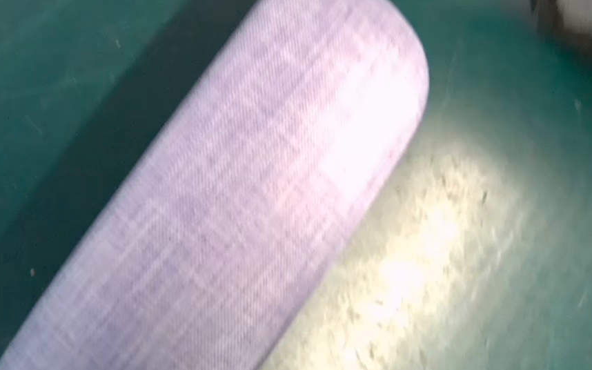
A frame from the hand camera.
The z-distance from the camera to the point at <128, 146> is 15.0 cm.
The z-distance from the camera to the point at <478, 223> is 18.7 cm.
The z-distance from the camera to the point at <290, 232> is 12.0 cm.
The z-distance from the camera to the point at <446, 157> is 18.0 cm.
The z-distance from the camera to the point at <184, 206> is 11.4 cm.
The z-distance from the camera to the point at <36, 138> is 14.2 cm.
